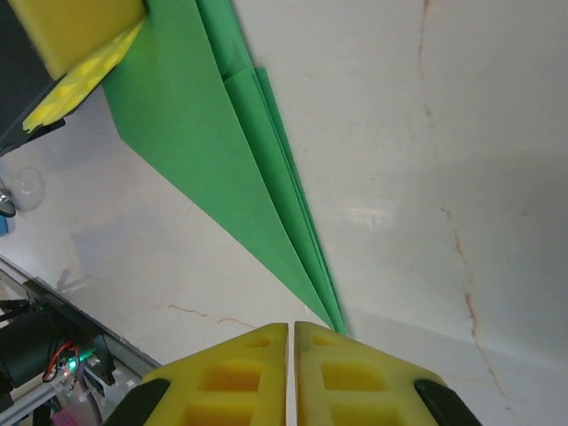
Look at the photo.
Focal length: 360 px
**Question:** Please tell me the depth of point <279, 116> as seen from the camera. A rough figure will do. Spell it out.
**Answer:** one hundred eleven millimetres

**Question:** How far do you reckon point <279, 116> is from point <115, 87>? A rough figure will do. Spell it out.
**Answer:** ninety-five millimetres

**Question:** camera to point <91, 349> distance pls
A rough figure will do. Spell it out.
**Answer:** three hundred sixty-one millimetres

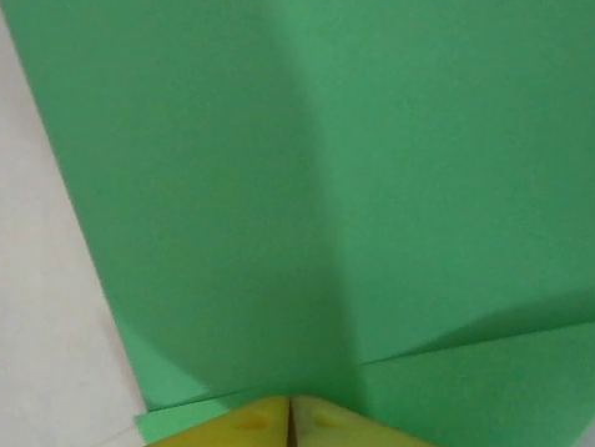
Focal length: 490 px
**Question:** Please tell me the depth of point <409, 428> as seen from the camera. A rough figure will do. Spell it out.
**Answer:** eighty-four millimetres

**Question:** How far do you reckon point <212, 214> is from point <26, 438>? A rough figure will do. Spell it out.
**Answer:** eighty-six millimetres

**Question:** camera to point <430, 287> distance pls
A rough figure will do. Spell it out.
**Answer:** eighty millimetres

